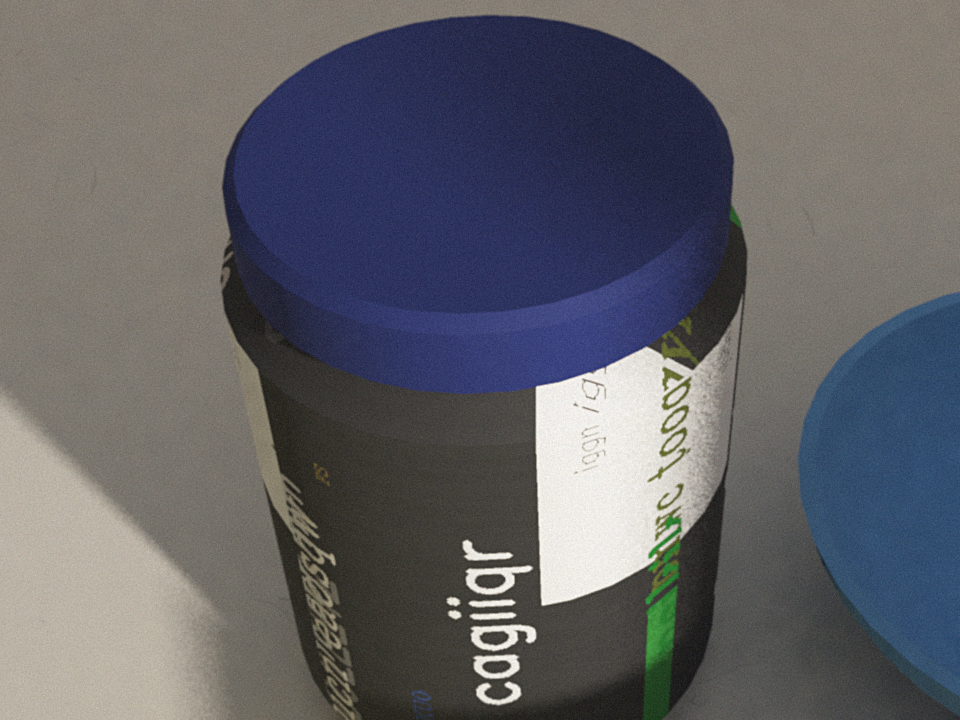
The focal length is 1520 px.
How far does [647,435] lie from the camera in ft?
0.716

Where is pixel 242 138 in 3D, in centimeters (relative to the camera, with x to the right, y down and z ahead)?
(-3.6, -3.3, 22.8)

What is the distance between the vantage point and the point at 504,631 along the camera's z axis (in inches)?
9.45

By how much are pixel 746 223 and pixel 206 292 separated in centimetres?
13.7

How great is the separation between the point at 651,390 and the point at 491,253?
0.099ft

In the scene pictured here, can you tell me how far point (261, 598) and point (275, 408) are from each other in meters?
0.097

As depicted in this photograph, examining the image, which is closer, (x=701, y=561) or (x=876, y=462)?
(x=701, y=561)

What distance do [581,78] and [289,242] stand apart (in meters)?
0.056

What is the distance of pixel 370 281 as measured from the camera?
20.4 centimetres

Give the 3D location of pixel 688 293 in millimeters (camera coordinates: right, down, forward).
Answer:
(29, -9, 213)

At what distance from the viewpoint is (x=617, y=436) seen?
21.4 centimetres

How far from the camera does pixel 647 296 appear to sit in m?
0.204

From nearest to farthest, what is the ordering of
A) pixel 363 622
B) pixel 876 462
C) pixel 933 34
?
1. pixel 363 622
2. pixel 876 462
3. pixel 933 34

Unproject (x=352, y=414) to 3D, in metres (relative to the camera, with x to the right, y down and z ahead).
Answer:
(-0.018, 0.008, 0.213)

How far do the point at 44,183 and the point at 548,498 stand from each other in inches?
9.55

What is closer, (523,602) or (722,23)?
(523,602)

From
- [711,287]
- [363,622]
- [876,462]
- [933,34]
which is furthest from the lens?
[933,34]

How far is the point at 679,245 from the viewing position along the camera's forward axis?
0.679 ft

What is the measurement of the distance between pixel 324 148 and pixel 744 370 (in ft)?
0.505

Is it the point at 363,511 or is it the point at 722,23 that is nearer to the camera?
the point at 363,511

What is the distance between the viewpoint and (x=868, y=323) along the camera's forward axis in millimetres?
359

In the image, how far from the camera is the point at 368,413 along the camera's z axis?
8.34 inches

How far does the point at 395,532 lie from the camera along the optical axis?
0.743ft
